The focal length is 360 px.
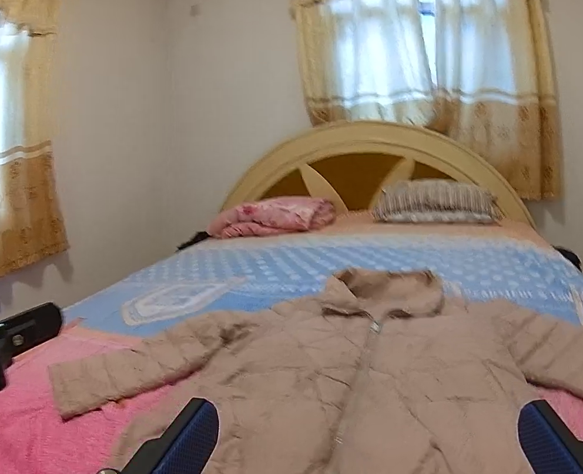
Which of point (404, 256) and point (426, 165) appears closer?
point (404, 256)

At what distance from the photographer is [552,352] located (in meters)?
0.394

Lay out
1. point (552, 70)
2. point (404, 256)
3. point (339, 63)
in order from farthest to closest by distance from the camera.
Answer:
1. point (339, 63)
2. point (552, 70)
3. point (404, 256)

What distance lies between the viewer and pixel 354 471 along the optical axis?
0.262m

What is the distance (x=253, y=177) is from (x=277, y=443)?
2.020 m

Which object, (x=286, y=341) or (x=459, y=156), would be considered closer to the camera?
(x=286, y=341)

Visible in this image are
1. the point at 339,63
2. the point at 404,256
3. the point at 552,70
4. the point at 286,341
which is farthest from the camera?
the point at 339,63

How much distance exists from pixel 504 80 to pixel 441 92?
0.364m

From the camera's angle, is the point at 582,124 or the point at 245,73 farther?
the point at 245,73

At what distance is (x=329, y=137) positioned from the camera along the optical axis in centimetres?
201.3

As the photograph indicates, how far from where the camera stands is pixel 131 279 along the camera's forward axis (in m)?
1.252

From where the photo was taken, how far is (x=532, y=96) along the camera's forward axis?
59.33 inches

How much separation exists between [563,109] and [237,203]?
2037 mm

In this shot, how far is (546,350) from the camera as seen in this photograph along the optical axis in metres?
0.404

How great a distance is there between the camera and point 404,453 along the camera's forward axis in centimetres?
26.1

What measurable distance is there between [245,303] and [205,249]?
2.545ft

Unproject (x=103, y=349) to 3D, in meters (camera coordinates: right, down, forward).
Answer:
(-0.419, 0.217, 0.677)

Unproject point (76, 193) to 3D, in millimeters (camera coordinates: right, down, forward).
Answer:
(-1296, -310, 1878)

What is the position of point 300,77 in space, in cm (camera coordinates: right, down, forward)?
(1.2, -98.3, 208.0)

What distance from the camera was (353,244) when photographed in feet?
4.258

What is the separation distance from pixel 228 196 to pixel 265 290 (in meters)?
1.514

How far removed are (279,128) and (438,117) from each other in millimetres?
946

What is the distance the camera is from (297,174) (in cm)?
211.9
